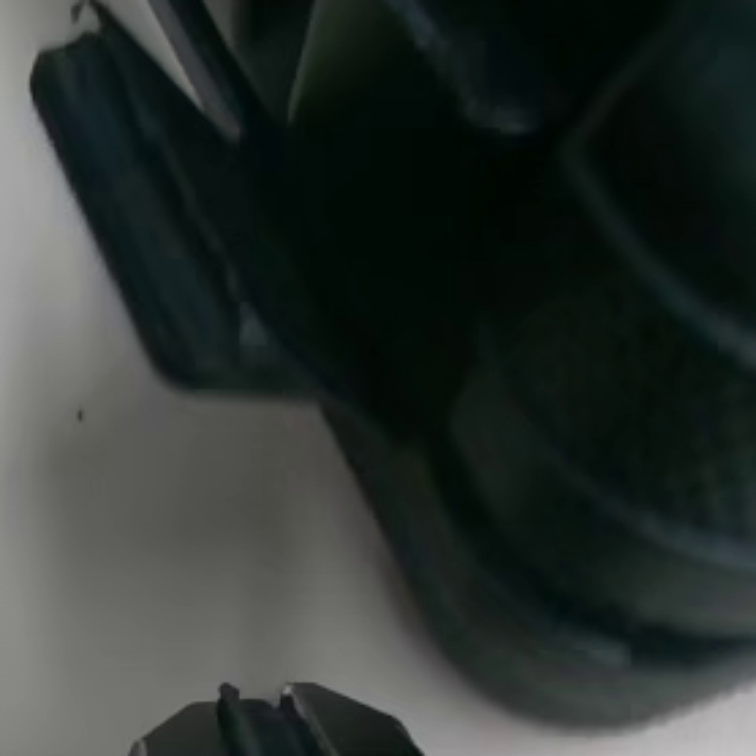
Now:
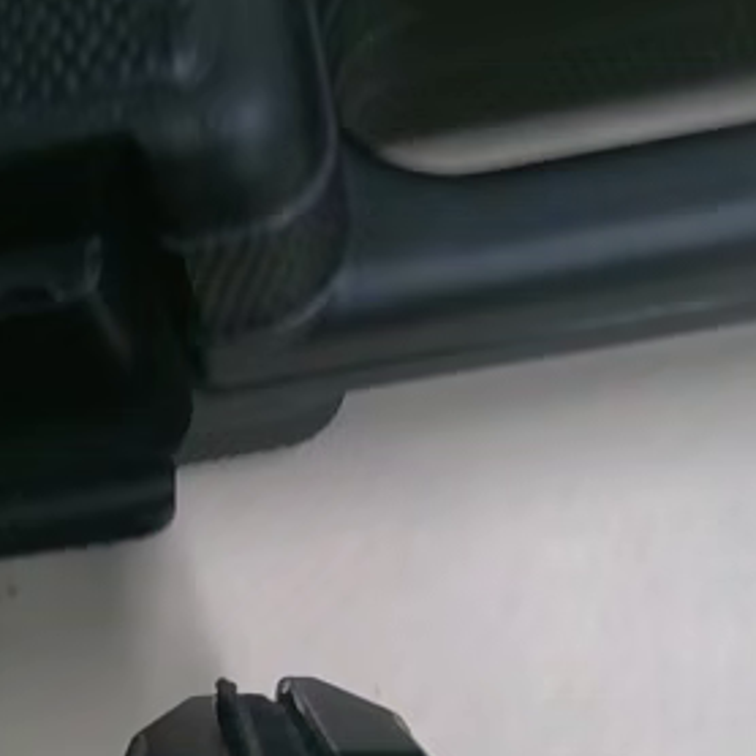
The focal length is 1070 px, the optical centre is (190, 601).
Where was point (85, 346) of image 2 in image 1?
moved
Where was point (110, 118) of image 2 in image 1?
moved
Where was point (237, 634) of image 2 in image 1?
out of view
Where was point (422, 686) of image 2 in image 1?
out of view
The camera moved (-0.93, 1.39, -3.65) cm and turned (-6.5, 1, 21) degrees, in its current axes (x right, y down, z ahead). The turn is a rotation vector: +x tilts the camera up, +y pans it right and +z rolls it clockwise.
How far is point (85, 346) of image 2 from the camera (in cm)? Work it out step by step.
Match in image 1: it moved, so can't triangulate
Depth by eye ≈ 8.1 cm
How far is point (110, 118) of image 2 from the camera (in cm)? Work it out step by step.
Match in image 1: it moved, so can't triangulate
Depth by eye ≈ 6.9 cm
